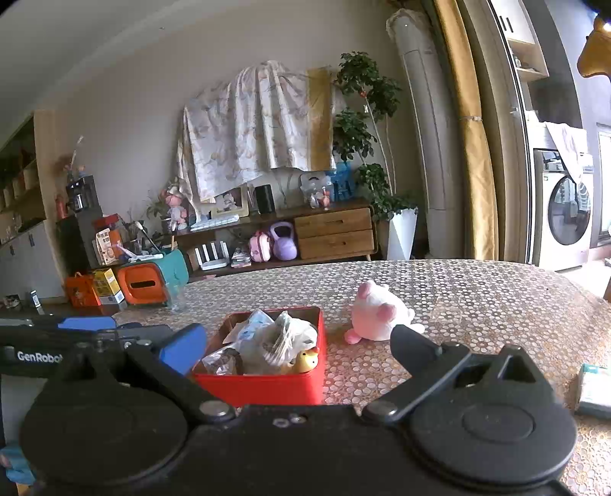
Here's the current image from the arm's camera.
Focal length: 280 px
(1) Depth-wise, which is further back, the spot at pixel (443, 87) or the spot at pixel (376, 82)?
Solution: Between the spot at pixel (443, 87) and the spot at pixel (376, 82), the one lying at greater depth is the spot at pixel (376, 82).
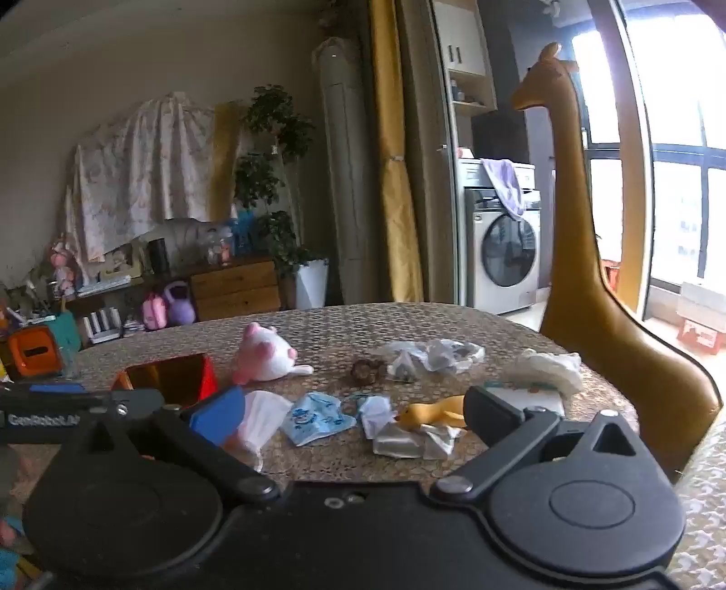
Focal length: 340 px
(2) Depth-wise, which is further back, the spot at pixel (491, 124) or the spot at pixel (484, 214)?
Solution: Between the spot at pixel (491, 124) and the spot at pixel (484, 214), the one lying at greater depth is the spot at pixel (491, 124).
